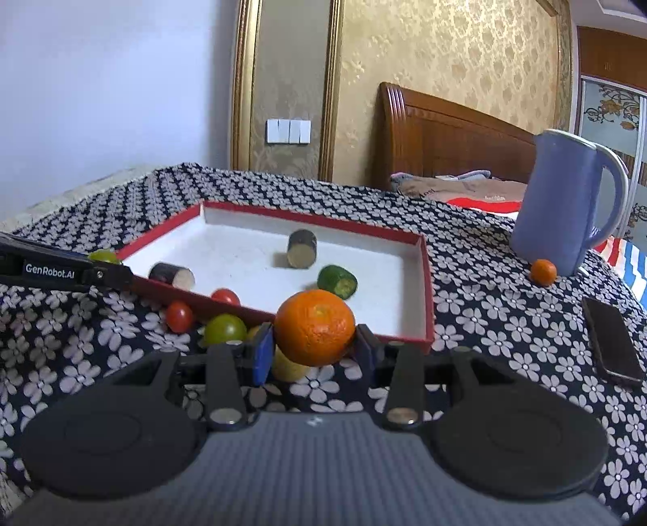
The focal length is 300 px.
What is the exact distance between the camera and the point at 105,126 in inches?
31.95

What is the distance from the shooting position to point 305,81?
1.02m

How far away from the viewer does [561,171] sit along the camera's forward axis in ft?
1.14

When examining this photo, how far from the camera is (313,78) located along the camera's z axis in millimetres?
1025

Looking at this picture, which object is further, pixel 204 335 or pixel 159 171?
pixel 159 171

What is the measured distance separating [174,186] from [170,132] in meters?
0.50

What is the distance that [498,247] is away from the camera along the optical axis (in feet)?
1.51

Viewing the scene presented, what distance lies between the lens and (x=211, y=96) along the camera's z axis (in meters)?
0.99

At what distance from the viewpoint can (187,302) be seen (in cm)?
24.5

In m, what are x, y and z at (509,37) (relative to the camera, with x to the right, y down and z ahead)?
(1.332, -1.487, 1.298)

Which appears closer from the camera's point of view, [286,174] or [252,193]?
[252,193]

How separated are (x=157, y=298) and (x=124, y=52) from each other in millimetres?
1038

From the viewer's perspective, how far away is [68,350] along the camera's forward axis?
0.614 ft

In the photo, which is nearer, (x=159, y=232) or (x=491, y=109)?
(x=159, y=232)

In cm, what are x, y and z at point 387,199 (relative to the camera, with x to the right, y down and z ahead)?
(15.8, -11.9, 61.8)

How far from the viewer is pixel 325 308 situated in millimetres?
137

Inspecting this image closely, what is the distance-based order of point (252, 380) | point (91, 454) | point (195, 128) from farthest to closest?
point (195, 128) → point (252, 380) → point (91, 454)

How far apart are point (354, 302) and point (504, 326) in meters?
0.17

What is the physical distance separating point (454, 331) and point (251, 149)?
999 millimetres

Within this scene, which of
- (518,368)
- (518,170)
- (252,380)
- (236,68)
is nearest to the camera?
(252,380)

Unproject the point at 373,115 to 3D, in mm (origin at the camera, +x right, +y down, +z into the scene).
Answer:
(269, -629, 1236)

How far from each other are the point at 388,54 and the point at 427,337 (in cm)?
136.1

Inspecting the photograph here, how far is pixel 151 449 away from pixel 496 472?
62 mm
